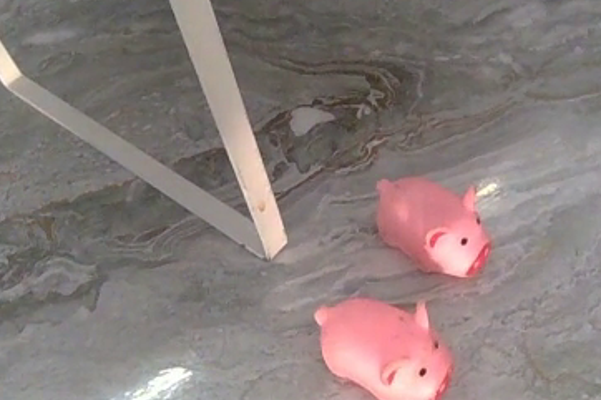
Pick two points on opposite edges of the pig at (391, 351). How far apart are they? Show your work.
Actual size ≈ 4.3 cm
Opposite edges: (322, 351), (449, 351)
Apparent size = 449 - 322 = 127 px
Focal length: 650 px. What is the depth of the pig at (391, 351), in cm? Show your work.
Depth = focal length * actual size / apparent size = 650 * 4.3 / 127 = 22.0 cm
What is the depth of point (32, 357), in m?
0.263
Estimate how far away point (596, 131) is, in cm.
29.2
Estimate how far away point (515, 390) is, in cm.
23.0
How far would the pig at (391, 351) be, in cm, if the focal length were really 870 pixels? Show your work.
Depth = focal length * actual size / apparent size = 870 * 4.3 / 127 = 29.5 cm
